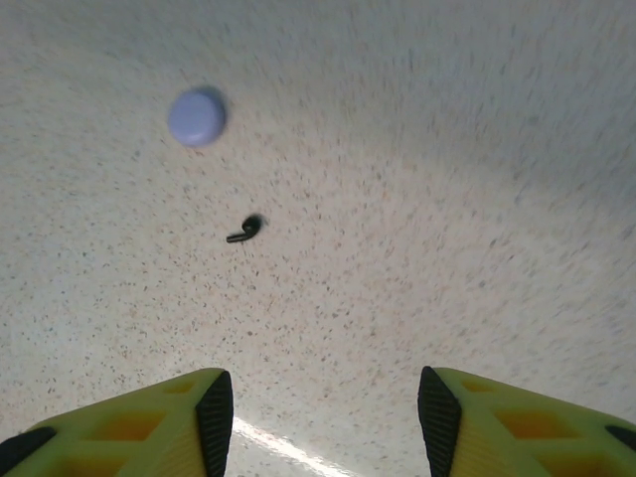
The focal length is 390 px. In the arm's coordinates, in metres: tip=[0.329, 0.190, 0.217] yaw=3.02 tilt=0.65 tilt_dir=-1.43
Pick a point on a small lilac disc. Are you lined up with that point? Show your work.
Small lilac disc: at (197, 113)
Going straight down, the gripper lands at: (377, 332)
Offset right in the picture ≈ -0.144 m
Offset up in the picture ≈ 0.181 m
Picture right, in the arm's axes = (cos(yaw), sin(yaw)) = (cos(3.02), sin(3.02)) = (-0.993, 0.121)
Picture up, in the arm's axes = (-sin(yaw), cos(yaw)) = (-0.121, -0.993)
Move = offset right × picture right + offset up × picture up = -0.144 × (-0.993, 0.121) + 0.181 × (-0.121, -0.993) = (0.121, -0.197) m
Target = tip + move = (0.329, 0.190) + (0.121, -0.197) = (0.450, -0.007) m
Distance to move = √(0.121² + (-0.197)²) = 0.231 m
Lined up (within 0.02 m)? 0.231 ≥ 0.02, so no
